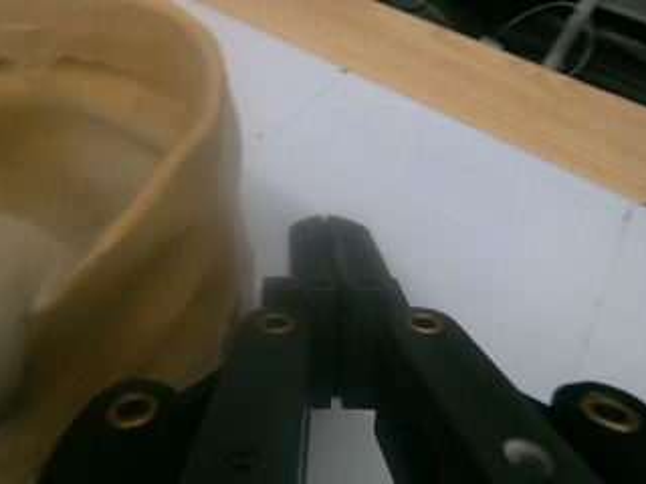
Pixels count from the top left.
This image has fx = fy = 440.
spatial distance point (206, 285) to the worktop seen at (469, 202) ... 98 mm.
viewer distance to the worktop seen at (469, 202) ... 156 mm.
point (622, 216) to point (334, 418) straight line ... 127 mm.
